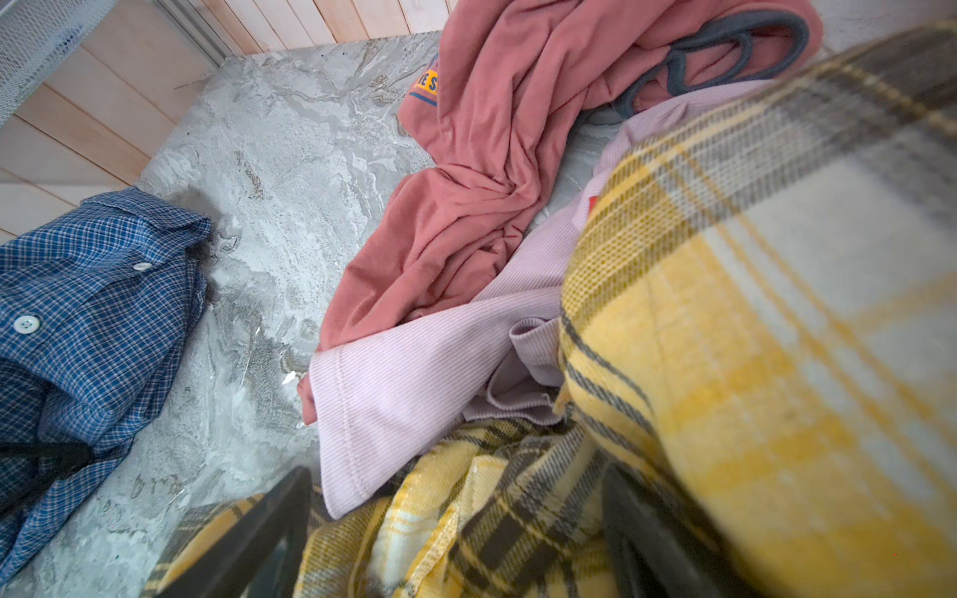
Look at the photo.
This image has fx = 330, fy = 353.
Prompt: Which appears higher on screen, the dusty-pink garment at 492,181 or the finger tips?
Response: the dusty-pink garment at 492,181

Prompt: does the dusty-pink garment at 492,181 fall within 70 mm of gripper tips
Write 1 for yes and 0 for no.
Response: 0

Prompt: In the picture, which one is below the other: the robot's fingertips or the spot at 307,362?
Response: the robot's fingertips

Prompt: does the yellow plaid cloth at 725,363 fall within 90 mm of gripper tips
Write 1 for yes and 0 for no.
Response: 1

